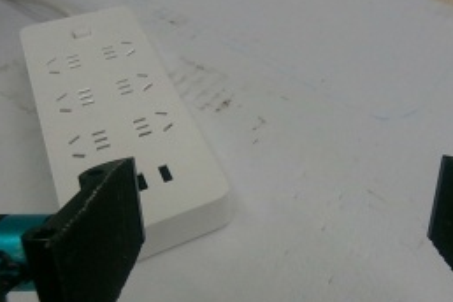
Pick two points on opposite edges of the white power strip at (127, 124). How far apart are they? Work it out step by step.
Real size ≈ 8.8 cm
Edge pixels: (50, 164), (180, 98)
Size in pixels = √((180 - 50)² + (164 - 98)²) = 146 px
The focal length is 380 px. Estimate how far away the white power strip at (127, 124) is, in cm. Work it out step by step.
Depth = focal length · real size / size in pixels = 380 · 8.8 / 146 = 22.9 cm
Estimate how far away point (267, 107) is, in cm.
28.9
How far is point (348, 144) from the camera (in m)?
0.269
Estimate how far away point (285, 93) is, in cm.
30.0
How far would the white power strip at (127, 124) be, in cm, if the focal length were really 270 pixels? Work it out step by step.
Depth = focal length · real size / size in pixels = 270 · 8.8 / 146 = 16.3 cm
